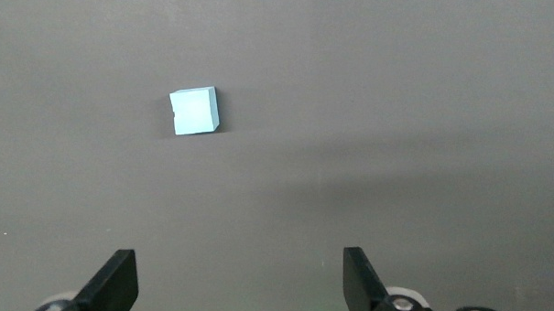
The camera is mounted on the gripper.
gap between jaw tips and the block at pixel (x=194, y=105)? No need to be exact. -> Roughly 38 centimeters.
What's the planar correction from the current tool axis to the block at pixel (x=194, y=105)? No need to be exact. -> 9 centimeters to the left, 8 centimeters up.
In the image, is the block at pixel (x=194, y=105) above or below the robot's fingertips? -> Above.
